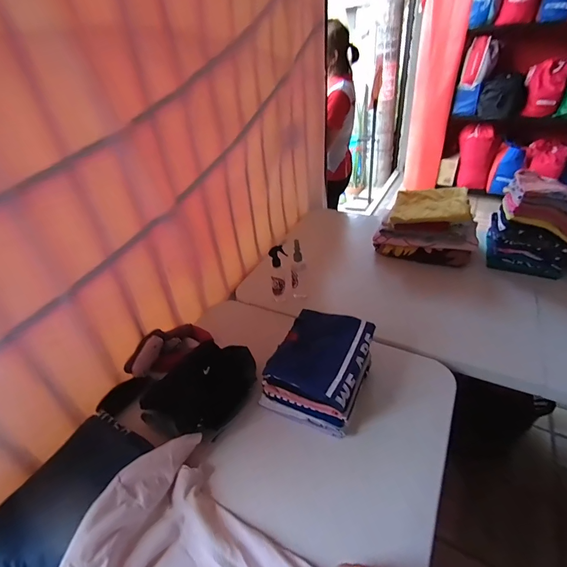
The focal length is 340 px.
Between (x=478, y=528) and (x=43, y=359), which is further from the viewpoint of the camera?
(x=478, y=528)

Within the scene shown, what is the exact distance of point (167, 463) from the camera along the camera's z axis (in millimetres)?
674

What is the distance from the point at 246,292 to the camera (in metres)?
1.192

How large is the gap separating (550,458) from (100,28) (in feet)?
5.964

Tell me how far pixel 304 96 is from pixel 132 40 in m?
0.836

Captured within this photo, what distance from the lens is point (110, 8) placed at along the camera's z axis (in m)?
0.650

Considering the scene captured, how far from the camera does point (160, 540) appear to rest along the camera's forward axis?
0.610 meters

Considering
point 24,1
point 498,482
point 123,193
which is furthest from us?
point 498,482

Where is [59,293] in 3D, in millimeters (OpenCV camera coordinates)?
(-441, 20, 673)

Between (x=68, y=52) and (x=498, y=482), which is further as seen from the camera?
(x=498, y=482)

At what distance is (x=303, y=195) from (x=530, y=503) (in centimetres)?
141.5

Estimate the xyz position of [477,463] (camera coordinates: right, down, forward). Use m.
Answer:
(0.667, 0.621, 1.180)

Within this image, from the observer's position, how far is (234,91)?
1022 millimetres

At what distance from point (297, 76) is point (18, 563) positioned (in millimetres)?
1552

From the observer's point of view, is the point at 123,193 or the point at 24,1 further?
the point at 123,193

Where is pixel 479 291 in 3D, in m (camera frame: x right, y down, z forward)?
(0.634, 0.027, 1.109)

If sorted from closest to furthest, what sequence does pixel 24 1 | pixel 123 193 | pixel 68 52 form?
pixel 24 1, pixel 68 52, pixel 123 193

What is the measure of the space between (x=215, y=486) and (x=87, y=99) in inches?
31.85

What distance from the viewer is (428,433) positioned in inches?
30.67

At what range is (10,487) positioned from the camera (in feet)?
2.283

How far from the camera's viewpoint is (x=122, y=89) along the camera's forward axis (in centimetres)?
71.0

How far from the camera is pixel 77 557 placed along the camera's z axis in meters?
0.555

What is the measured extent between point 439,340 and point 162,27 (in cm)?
114.3
